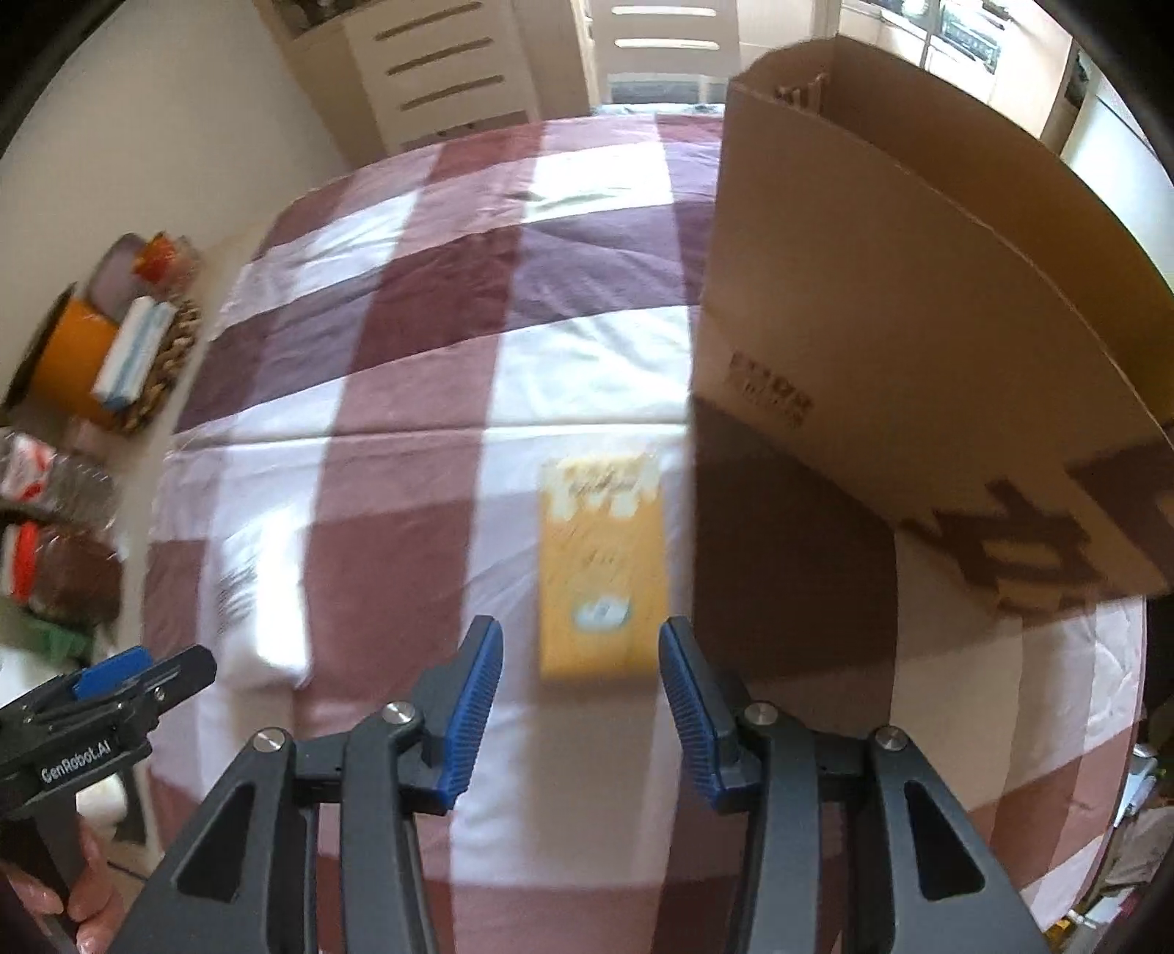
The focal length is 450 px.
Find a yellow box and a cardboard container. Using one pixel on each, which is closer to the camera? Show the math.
Yellow box: at (603, 564), depth ≈ 16.0 cm
Cardboard container: at (917, 352), depth ≈ 9.4 cm
Compare the depths: 9.4 < 16.0
Closer: cardboard container
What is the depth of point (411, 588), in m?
0.22
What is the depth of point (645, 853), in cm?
16.5
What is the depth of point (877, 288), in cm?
8.7
